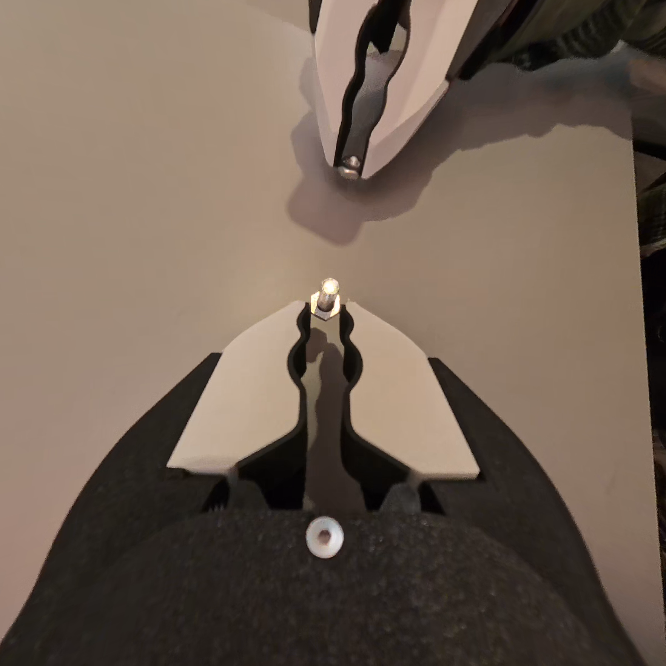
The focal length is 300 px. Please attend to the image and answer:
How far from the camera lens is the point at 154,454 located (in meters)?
0.07

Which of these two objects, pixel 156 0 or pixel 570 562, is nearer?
pixel 570 562

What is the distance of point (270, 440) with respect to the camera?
0.225ft

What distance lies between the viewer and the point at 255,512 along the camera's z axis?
5.2 cm

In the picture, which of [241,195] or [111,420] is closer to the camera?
[111,420]

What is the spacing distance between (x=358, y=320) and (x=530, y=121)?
268mm

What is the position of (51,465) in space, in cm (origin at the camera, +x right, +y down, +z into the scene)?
(-13.1, 6.1, 14.0)

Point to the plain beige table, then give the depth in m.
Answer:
(122, 161), 0.177 m

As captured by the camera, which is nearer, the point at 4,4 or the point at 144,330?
the point at 144,330

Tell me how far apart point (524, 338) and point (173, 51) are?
30.3 cm

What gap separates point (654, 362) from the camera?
242 millimetres

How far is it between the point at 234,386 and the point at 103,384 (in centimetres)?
11.3

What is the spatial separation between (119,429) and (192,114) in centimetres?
19.4

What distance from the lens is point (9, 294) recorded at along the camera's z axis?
150 mm

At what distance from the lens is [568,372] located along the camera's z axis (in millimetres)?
206

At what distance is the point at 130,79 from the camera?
18.9cm

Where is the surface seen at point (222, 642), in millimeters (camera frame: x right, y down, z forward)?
(-14, 40, 40)

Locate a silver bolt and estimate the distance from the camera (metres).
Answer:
(326, 299), 0.121 metres

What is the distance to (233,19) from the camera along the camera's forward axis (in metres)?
0.21
